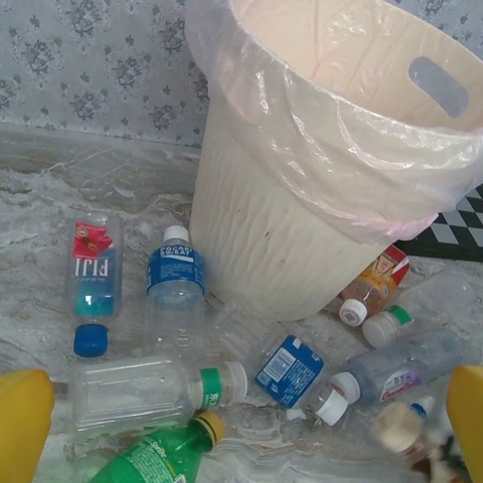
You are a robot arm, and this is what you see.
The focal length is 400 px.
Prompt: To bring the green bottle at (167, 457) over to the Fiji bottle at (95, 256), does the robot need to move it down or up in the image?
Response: up

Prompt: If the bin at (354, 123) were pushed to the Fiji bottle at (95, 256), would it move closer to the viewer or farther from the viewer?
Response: farther

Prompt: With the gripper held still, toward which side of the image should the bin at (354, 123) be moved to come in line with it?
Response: left

